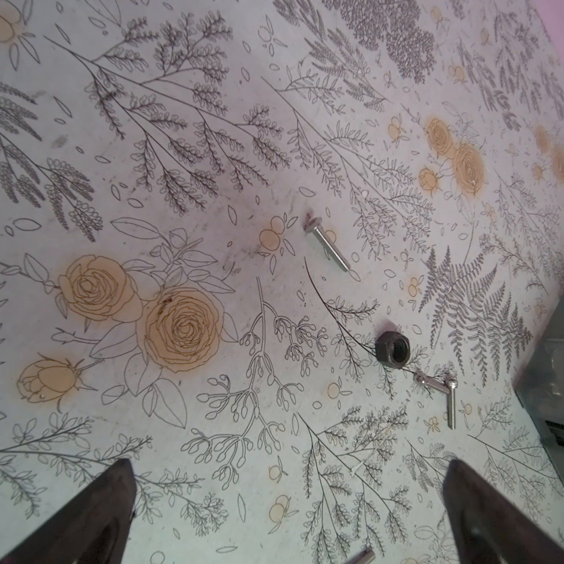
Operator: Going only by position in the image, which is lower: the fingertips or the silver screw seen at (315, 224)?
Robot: The fingertips are lower in the image.
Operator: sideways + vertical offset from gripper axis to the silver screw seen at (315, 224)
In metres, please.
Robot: Go 0.012 m to the right and 0.037 m up.
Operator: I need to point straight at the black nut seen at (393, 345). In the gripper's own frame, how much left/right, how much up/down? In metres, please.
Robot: The sideways and vertical offset from the gripper's axis to the black nut seen at (393, 345) is 0.068 m to the right and 0.039 m down.
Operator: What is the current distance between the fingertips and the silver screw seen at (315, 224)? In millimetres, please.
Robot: 127 mm away.
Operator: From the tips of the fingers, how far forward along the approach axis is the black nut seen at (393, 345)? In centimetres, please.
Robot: Something like 11.3 cm.
